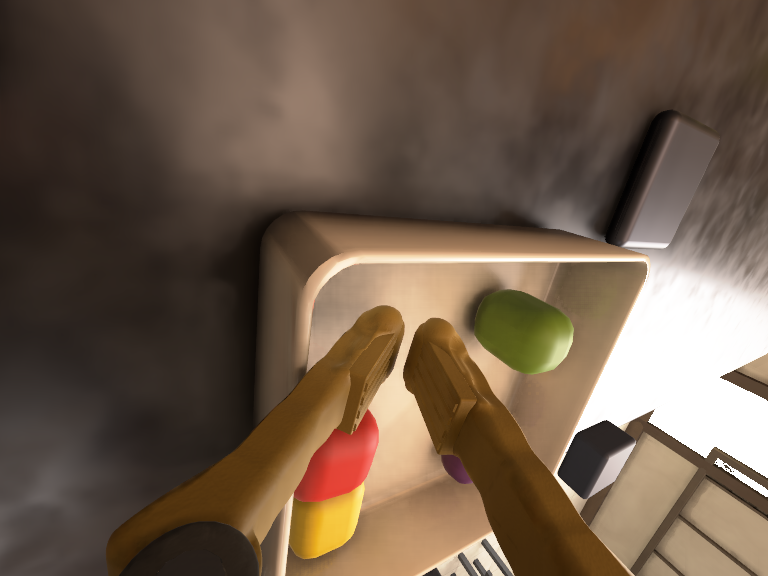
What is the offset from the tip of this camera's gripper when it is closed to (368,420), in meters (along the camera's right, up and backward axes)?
(-0.015, -0.037, -0.018)

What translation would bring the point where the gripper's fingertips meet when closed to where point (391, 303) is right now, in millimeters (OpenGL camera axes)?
(-4, 14, -30)

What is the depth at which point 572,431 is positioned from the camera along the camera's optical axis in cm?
22.1

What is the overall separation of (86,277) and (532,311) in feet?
0.58

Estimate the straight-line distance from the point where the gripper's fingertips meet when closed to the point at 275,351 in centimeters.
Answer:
4.8

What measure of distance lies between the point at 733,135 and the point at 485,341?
30.1cm

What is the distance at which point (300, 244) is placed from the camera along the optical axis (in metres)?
0.10

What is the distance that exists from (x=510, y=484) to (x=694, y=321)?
0.51m

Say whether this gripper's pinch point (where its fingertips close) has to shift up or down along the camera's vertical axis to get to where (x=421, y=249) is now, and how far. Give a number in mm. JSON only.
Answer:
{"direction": "up", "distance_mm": 33}

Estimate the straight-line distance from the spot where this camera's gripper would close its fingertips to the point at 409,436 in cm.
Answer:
10.9

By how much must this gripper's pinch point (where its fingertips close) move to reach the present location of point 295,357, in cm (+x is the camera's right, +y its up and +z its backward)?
(-3.2, 0.2, 4.0)

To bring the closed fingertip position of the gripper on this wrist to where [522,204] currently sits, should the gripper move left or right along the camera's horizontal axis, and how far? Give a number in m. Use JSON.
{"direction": "right", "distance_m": 0.070}

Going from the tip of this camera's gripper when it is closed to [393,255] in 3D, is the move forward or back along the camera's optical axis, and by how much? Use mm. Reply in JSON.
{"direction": "back", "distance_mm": 39}

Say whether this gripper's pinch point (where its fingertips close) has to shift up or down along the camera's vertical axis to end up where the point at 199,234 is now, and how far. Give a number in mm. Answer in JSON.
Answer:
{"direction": "up", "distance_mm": 40}

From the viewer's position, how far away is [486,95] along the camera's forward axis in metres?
0.15

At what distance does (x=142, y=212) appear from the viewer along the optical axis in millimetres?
109

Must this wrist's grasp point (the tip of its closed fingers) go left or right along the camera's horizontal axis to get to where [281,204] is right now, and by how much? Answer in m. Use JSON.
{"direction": "left", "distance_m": 0.046}

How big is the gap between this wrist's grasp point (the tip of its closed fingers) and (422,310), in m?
0.04

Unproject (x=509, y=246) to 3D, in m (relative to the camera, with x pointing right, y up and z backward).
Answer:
(0.048, 0.016, -0.131)

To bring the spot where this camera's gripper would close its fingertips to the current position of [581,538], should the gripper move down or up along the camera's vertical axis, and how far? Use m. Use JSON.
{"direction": "down", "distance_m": 0.027}
